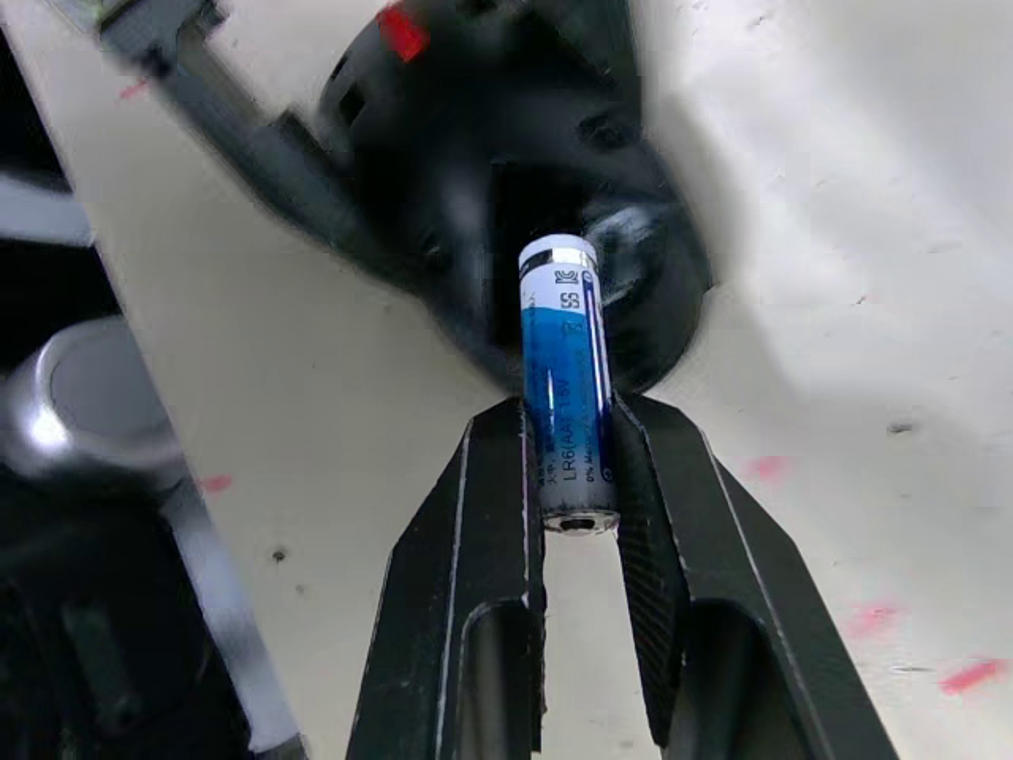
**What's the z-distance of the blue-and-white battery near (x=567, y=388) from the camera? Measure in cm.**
9

